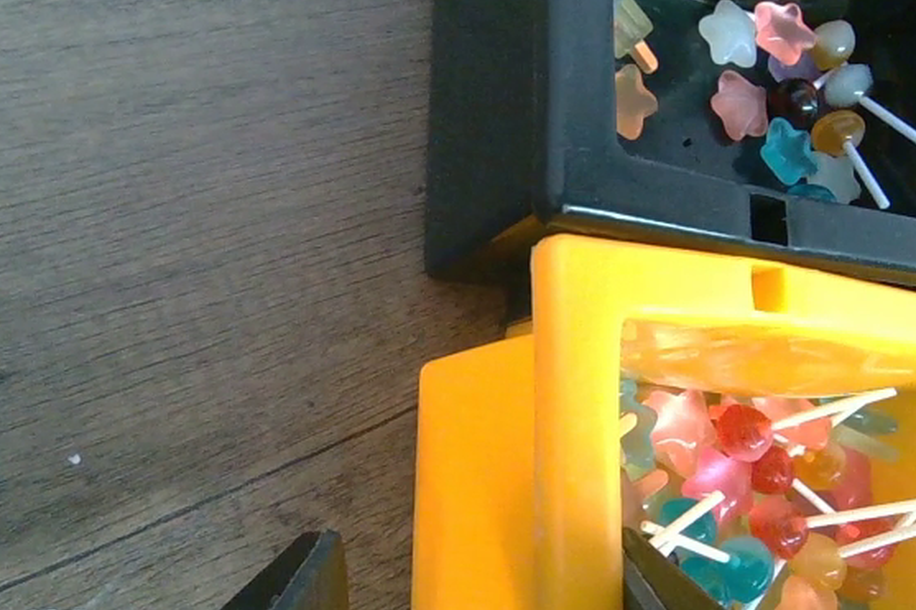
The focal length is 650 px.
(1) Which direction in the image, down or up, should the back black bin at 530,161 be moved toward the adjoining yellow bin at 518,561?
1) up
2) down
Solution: 2
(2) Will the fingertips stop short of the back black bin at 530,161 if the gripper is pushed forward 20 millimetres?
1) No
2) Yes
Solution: 2
